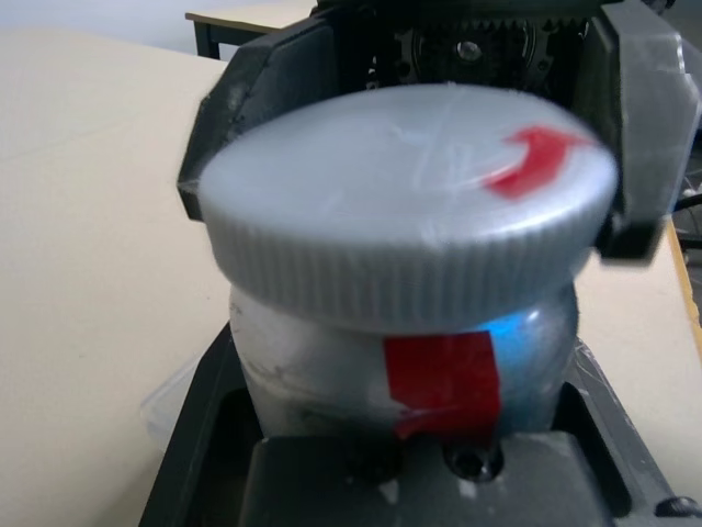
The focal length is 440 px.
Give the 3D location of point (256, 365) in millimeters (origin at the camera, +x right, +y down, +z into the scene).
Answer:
(-16, 16, 70)

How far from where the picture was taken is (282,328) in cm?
6.5

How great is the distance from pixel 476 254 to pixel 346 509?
0.036 metres

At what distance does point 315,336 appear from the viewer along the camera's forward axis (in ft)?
0.205

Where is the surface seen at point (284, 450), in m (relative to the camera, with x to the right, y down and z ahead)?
(-0.010, 0.027, 0.062)

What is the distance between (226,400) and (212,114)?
56 millimetres

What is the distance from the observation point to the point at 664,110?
0.065m

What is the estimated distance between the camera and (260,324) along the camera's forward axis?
0.067 m

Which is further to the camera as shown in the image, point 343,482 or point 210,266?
point 210,266

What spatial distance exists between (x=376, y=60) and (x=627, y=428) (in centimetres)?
12.0

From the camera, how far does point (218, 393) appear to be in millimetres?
78

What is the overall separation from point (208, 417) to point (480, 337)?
4.8cm

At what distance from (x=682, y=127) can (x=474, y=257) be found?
0.131 ft

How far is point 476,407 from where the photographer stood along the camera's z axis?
61 mm

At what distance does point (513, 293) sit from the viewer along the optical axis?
5.6 cm

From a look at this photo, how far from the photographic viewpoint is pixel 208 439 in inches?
2.77

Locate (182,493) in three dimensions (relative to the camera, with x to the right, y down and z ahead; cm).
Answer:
(-2.6, 3.4, 6.4)

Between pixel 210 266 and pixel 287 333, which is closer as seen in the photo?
pixel 287 333

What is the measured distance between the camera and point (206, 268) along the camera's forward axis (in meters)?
0.300

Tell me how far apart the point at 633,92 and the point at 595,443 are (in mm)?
57
